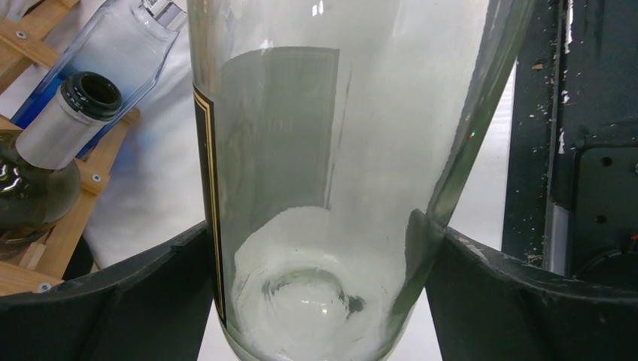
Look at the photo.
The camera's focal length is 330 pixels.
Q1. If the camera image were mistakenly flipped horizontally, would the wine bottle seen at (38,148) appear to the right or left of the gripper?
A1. right

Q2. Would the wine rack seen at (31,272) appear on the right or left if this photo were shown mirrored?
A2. right

